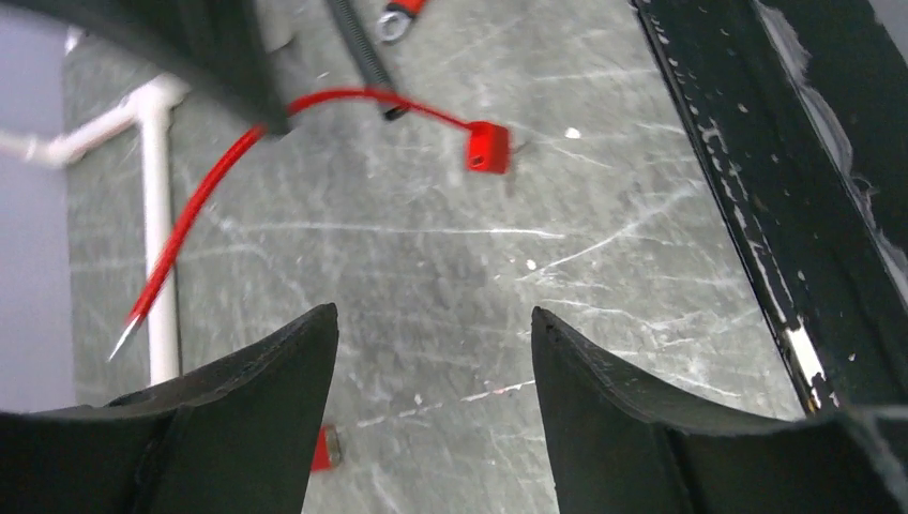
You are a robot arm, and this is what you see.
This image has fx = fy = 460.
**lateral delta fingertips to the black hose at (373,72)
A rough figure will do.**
7 centimetres to the left.

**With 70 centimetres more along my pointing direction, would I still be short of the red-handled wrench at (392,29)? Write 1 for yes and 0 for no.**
0

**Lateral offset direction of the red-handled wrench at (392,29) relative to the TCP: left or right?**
Left.

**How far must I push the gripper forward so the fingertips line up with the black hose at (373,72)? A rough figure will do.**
31 centimetres.

